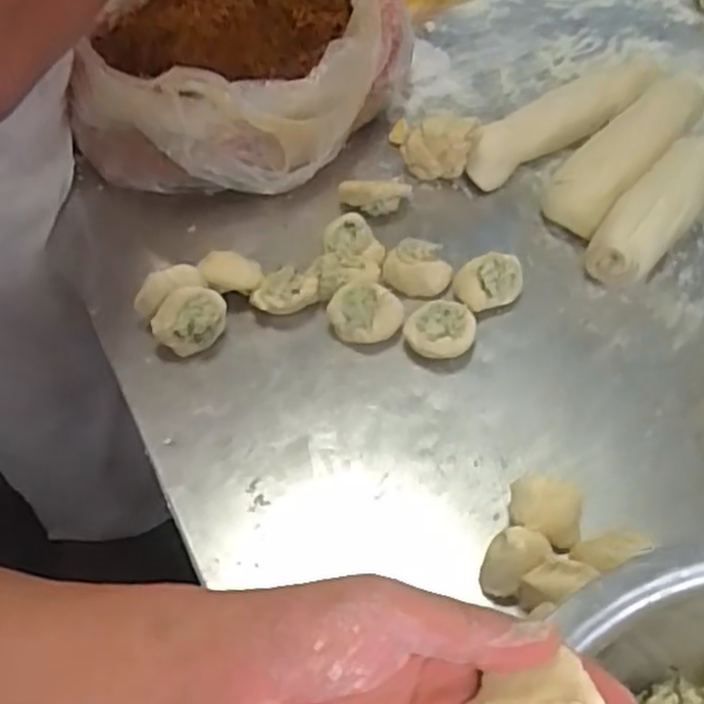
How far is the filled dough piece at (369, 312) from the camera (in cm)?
58.1
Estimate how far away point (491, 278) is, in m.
0.59
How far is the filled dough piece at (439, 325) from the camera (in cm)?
57.7
